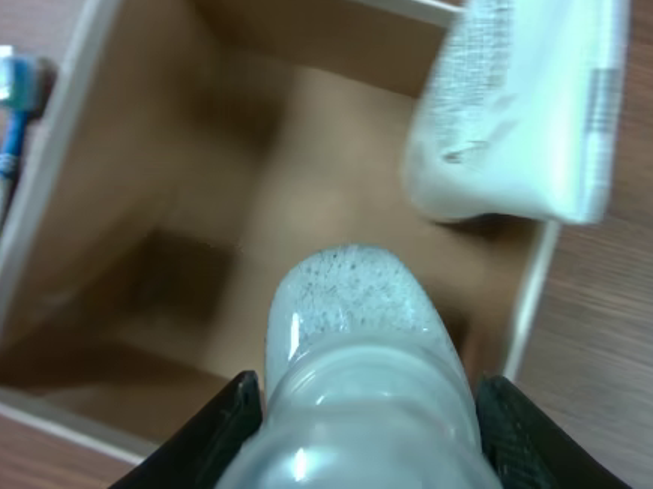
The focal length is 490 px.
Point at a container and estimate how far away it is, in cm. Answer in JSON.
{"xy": [215, 159], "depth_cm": 27.7}
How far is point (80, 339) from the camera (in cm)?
23.2
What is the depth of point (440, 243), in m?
0.268
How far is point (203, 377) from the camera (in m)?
0.264
